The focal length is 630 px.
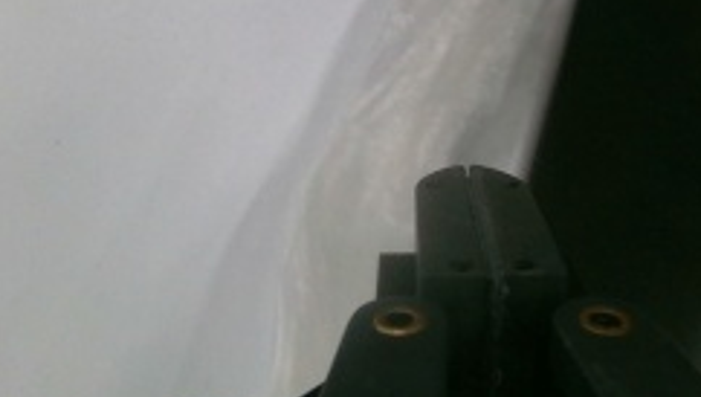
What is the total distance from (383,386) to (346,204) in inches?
5.58

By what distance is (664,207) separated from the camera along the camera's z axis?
0.140 meters

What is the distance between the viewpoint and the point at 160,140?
0.220 m

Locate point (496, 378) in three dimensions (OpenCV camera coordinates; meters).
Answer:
(0.018, 0.022, 0.077)

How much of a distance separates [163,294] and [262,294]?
0.094 ft

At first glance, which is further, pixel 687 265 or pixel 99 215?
pixel 99 215

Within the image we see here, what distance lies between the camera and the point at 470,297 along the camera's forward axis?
7.8 centimetres

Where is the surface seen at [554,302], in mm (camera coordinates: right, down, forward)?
(25, 13, 76)

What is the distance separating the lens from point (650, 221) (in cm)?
13.8

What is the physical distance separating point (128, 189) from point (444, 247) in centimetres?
15.1

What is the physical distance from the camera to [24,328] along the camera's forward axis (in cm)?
18.5

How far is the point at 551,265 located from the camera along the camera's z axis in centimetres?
7.7

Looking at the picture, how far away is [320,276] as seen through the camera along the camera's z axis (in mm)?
191

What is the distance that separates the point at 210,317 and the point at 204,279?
0.040ft

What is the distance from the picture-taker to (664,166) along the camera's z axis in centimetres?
14.6

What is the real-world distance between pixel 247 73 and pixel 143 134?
4.4 centimetres

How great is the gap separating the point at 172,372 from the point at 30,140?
0.098 m

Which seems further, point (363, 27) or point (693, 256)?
point (363, 27)

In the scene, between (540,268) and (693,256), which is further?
(693,256)

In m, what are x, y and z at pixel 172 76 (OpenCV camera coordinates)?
(-0.064, -0.045, 0.235)

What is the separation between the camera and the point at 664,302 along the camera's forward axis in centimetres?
11.5

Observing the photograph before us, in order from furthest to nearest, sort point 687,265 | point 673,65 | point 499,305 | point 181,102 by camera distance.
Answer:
1. point 181,102
2. point 673,65
3. point 687,265
4. point 499,305

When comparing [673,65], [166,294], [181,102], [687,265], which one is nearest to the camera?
[687,265]
